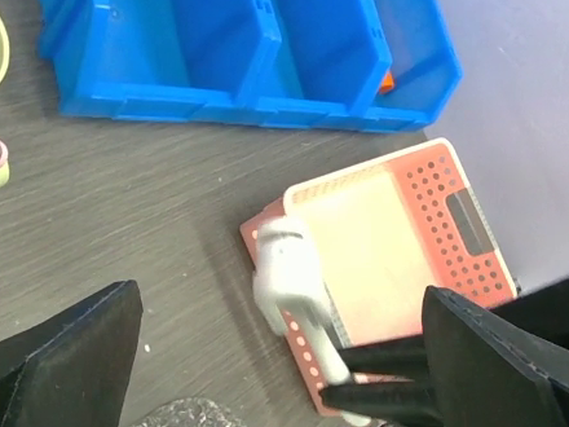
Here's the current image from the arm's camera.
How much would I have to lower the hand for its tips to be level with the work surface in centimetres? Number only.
29

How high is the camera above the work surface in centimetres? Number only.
40

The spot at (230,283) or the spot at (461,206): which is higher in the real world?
spot at (461,206)

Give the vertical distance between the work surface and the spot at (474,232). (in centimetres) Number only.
7

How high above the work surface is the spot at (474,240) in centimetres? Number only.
7

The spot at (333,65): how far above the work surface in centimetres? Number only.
6

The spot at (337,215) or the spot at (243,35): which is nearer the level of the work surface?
spot at (337,215)

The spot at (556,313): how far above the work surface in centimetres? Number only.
32

